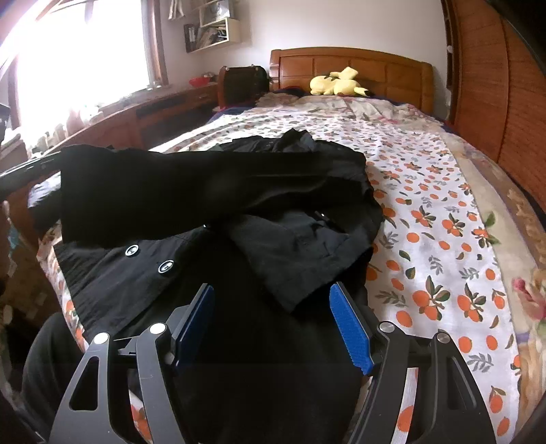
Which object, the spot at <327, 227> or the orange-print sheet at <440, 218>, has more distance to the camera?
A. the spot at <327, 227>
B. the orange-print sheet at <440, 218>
B. the orange-print sheet at <440, 218>

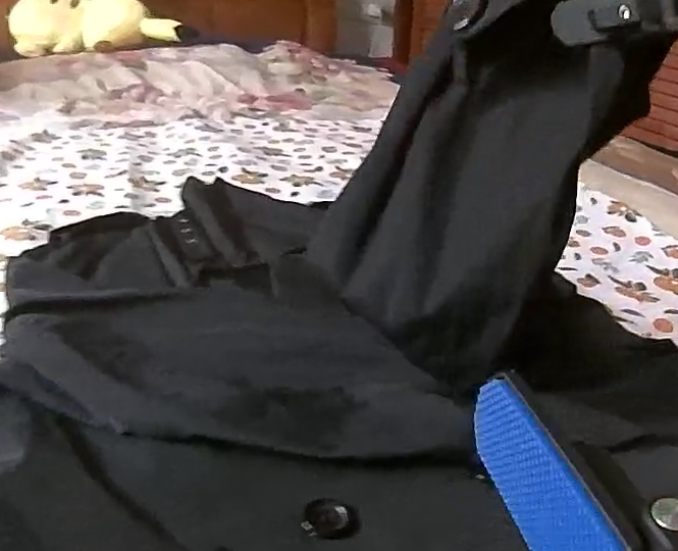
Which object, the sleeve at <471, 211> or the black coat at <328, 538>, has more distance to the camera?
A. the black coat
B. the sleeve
B. the sleeve

